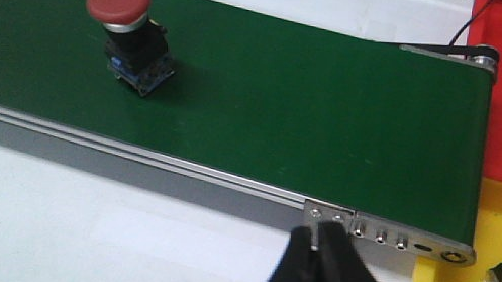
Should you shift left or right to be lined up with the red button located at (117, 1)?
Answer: left
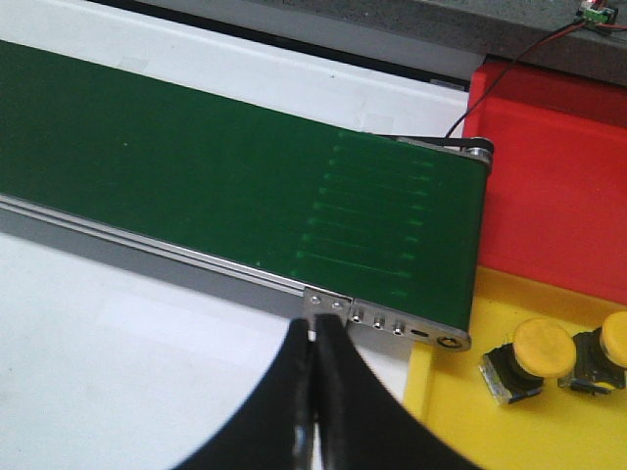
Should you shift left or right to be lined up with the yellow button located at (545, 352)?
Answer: right
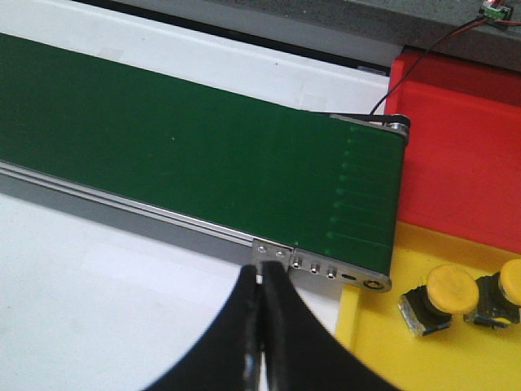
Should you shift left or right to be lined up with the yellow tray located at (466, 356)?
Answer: right
